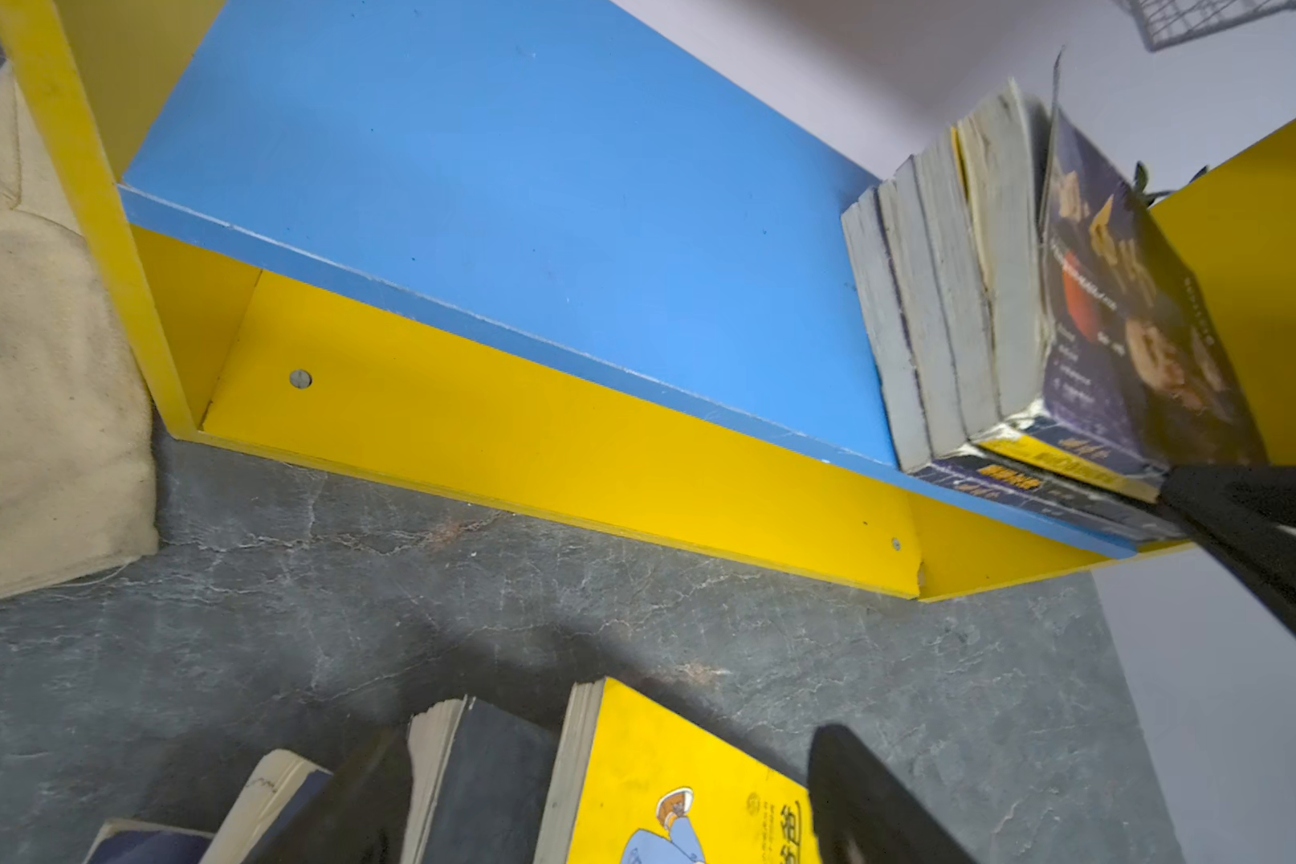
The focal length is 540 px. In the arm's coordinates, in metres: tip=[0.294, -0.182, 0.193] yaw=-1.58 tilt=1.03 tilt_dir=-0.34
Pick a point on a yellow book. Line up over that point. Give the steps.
Yellow book: pixel (695, 813)
Going straight down, the gripper lands at: (429, 761)
Offset right in the picture ~ 0.122 m
Offset up in the picture ~ -0.020 m
Picture right, in the arm's axes = (cos(yaw), sin(yaw)) = (cos(-1.58), sin(-1.58)) = (-0.009, -1.000)
Picture up, in the arm's axes = (-sin(yaw), cos(yaw)) = (1.000, -0.009)
Move = offset right * picture right + offset up * picture up = 0.122 * (-0.009, -1.000) + (-0.020) * (1.000, -0.009) = (-0.021, -0.122) m
New position = tip + move = (0.294, -0.182) + (-0.021, -0.122) = (0.273, -0.304) m
Distance to move = sqrt((-0.021)**2 + (-0.122)**2) = 0.124 m
Lined up before moving (within 0.02 m)? 0.124 >= 0.02, so no
